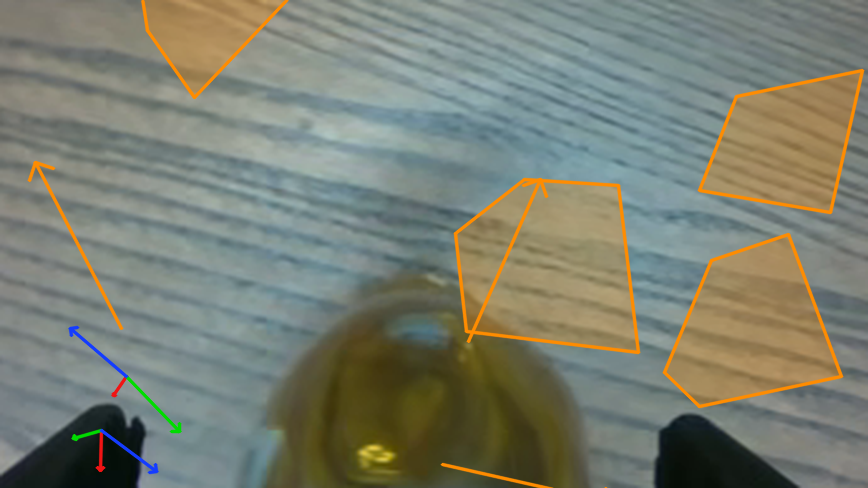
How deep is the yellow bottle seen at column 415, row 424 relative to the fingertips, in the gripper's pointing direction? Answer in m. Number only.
0.069
